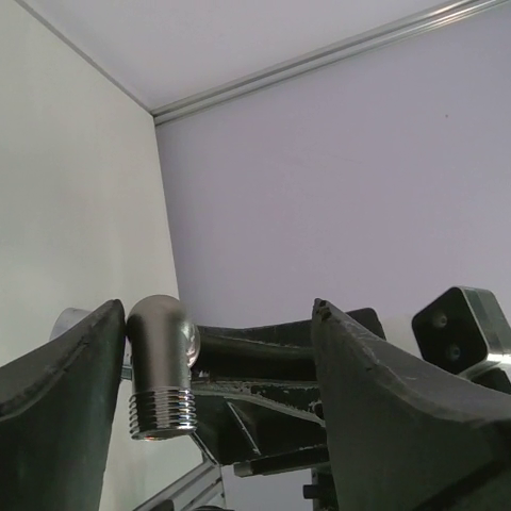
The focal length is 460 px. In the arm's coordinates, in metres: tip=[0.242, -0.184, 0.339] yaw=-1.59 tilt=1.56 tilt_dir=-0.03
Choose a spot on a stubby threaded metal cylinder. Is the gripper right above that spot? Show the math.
Stubby threaded metal cylinder: at (163, 334)
Where the gripper would land: (187, 318)
Gap right in the image: about -0.009 m
Gap up in the image: about -0.010 m
Image right, in the arm's axes = (cos(yaw), sin(yaw)) = (cos(-1.59), sin(-1.59)) = (-0.019, -1.000)
Image up, in the arm's axes = (-sin(yaw), cos(yaw)) = (1.000, -0.019)
Move = gap right * image right + gap up * image up = -0.009 * (-0.019, -1.000) + (-0.010) * (1.000, -0.019) = (-0.010, 0.009) m
Goal = tip + move = (0.242, -0.184) + (-0.010, 0.009) = (0.232, -0.175) m
Distance to move = sqrt((-0.010)^2 + 0.009^2) = 0.013 m
Lined up (within 0.02 m)? 0.013 < 0.02, so yes
